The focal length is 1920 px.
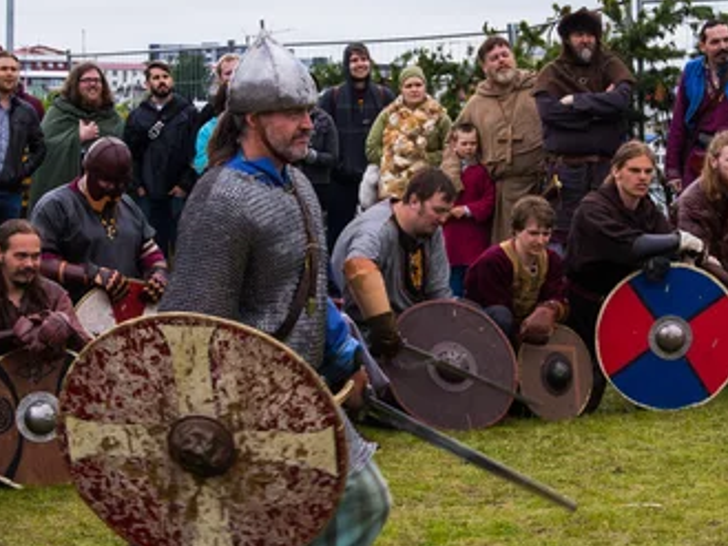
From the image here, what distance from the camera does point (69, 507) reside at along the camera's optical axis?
7072mm

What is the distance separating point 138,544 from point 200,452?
288mm

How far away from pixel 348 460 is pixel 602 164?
249 inches

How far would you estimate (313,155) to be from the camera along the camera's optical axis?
10.7 metres

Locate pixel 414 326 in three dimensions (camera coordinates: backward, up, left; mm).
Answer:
(-8439, -233, -223)

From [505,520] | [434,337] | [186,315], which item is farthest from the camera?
[434,337]

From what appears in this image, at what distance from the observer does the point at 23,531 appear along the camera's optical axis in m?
6.67

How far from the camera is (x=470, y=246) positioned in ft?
34.6

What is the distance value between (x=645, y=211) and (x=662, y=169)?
8.57 feet

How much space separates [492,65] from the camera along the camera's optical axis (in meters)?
10.5

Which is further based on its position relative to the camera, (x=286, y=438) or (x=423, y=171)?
(x=423, y=171)

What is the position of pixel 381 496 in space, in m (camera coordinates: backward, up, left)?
(-4.74, -0.55, -0.04)

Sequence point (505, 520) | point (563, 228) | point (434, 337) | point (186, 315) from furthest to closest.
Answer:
point (563, 228), point (434, 337), point (505, 520), point (186, 315)

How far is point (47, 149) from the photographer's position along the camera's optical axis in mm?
11458

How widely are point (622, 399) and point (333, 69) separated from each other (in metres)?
5.18

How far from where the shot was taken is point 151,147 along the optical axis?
1142 cm

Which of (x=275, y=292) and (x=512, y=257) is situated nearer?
(x=275, y=292)

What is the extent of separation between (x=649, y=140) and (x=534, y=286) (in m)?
3.10

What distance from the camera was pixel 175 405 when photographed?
4.27 m

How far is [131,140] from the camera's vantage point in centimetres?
1148

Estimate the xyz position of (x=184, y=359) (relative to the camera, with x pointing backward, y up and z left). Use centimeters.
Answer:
(-421, -19, 39)

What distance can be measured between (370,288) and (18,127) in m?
5.18

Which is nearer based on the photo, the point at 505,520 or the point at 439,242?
the point at 505,520
